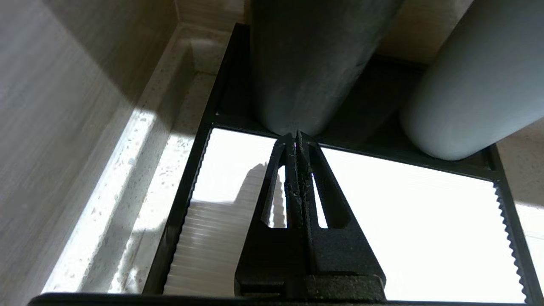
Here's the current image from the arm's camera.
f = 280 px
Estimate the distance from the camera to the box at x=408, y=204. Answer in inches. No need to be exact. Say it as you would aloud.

Seven inches.

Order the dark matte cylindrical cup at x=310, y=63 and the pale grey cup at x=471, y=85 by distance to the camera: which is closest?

The dark matte cylindrical cup.

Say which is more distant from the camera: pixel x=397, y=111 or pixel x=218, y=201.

Pixel x=397, y=111.

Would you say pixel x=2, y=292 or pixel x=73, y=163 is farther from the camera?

Pixel x=73, y=163.

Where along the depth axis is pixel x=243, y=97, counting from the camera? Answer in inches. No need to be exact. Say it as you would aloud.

Eight inches.

